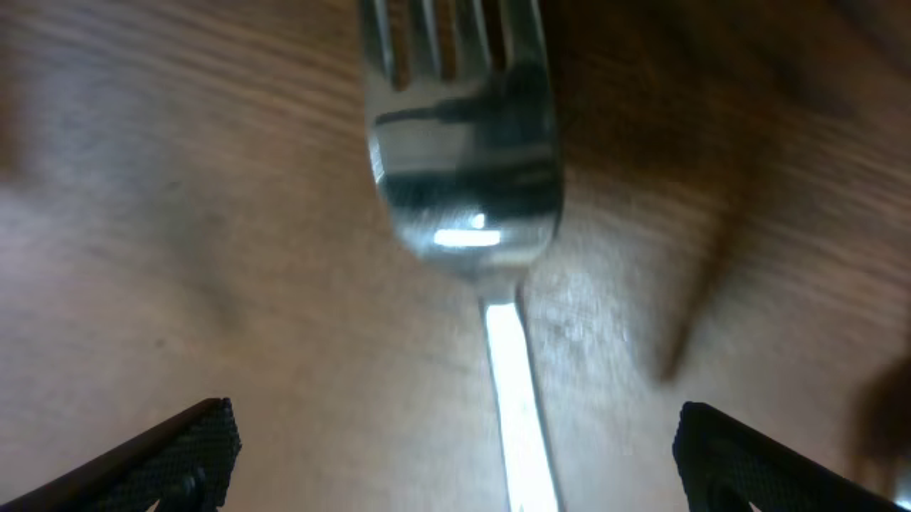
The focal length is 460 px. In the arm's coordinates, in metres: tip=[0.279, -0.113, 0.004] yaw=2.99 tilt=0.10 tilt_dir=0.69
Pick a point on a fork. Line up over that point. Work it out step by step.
Fork: pixel (463, 147)
Where the gripper would land: (455, 373)
Gap right in the picture ≈ 0.001 m
Gap up in the picture ≈ 0.058 m
Picture right, in the arm's axes = (cos(yaw), sin(yaw)) = (cos(2.99), sin(2.99)) = (-0.989, 0.151)
Picture up, in the arm's axes = (-sin(yaw), cos(yaw)) = (-0.151, -0.989)
Move = gap right * picture right + gap up * picture up = 0.001 * (-0.989, 0.151) + 0.058 * (-0.151, -0.989) = (-0.010, -0.057) m
Goal = tip + move = (0.279, -0.113) + (-0.010, -0.057) = (0.269, -0.170) m
Length of the move = sqrt((-0.010)^2 + (-0.057)^2) = 0.058 m
Lined up to begin with (within 0.02 m)? 0.058 >= 0.02, so no
